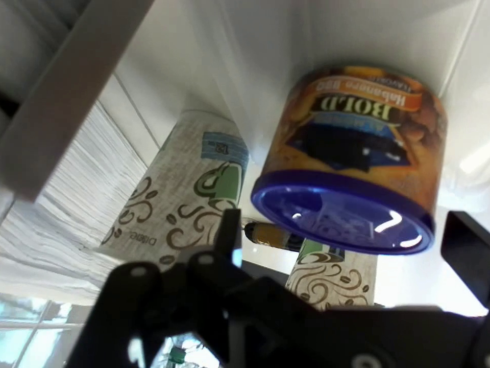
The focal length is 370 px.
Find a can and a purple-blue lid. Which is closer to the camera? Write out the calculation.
Can: at (347, 185), depth ~ 14.4 cm
Purple-blue lid: at (338, 210), depth ~ 16.5 cm
Comparison: 14.4 < 16.5
Closer: can
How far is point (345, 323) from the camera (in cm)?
8.6
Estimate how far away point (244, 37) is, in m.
0.19
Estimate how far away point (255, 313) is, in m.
0.09
